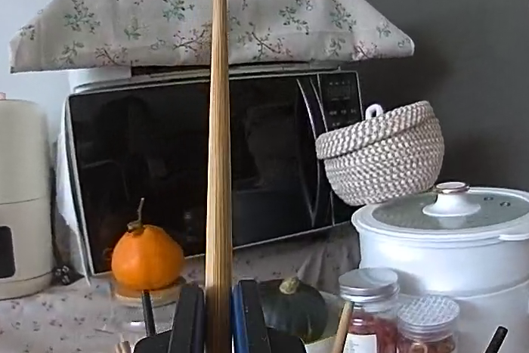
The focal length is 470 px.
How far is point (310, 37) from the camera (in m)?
0.647
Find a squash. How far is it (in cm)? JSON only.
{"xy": [148, 261], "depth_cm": 48.4}
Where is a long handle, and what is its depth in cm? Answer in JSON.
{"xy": [219, 254], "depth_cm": 12.9}
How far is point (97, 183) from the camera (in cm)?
58.4
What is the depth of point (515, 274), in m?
0.376
